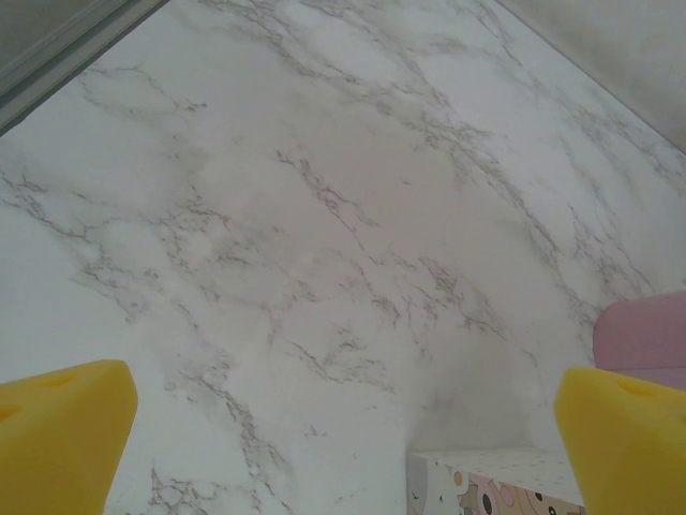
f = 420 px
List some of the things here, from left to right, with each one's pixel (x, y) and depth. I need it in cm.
patterned cardboard box: [494, 482]; 20.1 cm
pink box: [644, 338]; 32.9 cm

